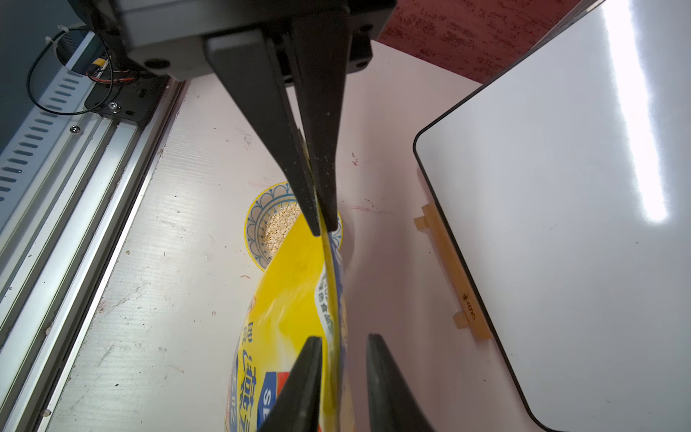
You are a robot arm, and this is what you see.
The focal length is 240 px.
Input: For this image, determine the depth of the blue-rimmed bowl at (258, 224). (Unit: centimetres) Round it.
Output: 31 centimetres
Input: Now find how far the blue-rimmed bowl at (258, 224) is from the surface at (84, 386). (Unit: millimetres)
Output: 223 millimetres
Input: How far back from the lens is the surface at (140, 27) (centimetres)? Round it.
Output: 7 centimetres
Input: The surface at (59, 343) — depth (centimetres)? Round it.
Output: 25 centimetres
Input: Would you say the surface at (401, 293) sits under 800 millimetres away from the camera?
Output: Yes
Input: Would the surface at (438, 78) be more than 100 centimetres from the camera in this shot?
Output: No
